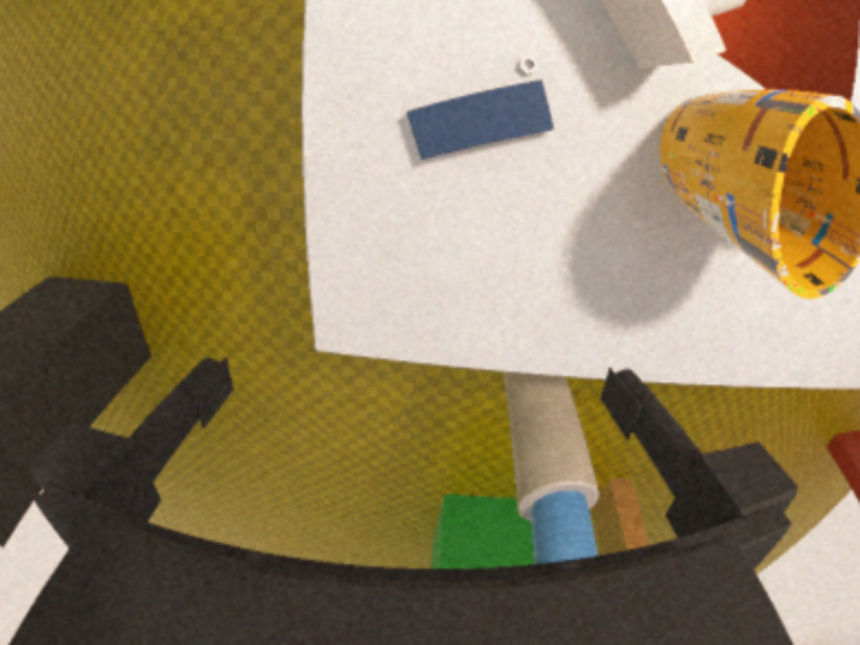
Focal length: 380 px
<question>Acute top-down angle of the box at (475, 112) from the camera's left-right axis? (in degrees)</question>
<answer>16°.</answer>
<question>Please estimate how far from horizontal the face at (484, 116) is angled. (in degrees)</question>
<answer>0°.</answer>
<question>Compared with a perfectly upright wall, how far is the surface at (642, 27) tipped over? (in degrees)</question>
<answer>0°.</answer>
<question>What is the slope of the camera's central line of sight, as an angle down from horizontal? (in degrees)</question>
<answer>58°.</answer>
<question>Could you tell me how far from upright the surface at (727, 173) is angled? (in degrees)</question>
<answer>2°.</answer>
